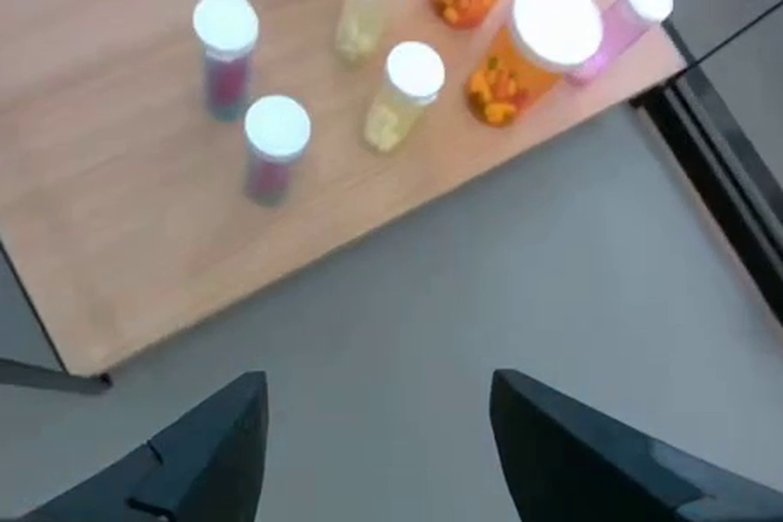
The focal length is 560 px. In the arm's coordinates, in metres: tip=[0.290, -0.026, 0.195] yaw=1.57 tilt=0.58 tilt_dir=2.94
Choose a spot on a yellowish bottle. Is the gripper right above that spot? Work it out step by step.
Yellowish bottle: at (361, 28)
Going straight down, the gripper lands at: (306, 419)
Error right in the image ≈ 0.019 m
Error up in the image ≈ 0.190 m
Image right, in the arm's axes = (cos(yaw), sin(yaw)) = (cos(1.57), sin(1.57)) = (0.001, 1.000)
Image up, in the arm's axes = (-sin(yaw), cos(yaw)) = (-1.000, 0.001)
Move = error right · image right + error up · image up = 0.019 · (0.001, 1.000) + 0.190 · (-1.000, 0.001) = (-0.190, 0.019) m
Goal = tip + move = (0.290, -0.026) + (-0.190, 0.019) = (0.100, -0.007) m
Length of the move = √((-0.190)² + 0.019²) = 0.191 m
Lined up (within 0.02 m)? 0.191 ≥ 0.02, so no
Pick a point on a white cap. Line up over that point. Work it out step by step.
White cap: at (277, 119)
Going straight down, the gripper lands at: (306, 419)
Error right in the image ≈ -0.022 m
Error up in the image ≈ 0.117 m
Image right, in the arm's axes = (cos(yaw), sin(yaw)) = (cos(1.57), sin(1.57)) = (0.001, 1.000)
Image up, in the arm's axes = (-sin(yaw), cos(yaw)) = (-1.000, 0.001)
Move = error right · image right + error up · image up = -0.022 · (0.001, 1.000) + 0.117 · (-1.000, 0.001) = (-0.117, -0.022) m
Goal = tip + move = (0.290, -0.026) + (-0.117, -0.022) = (0.173, -0.048) m
Length of the move = √((-0.117)² + (-0.022)²) = 0.119 m
Already lined up (within 0.02 m)? 0.119 ≥ 0.02, so no
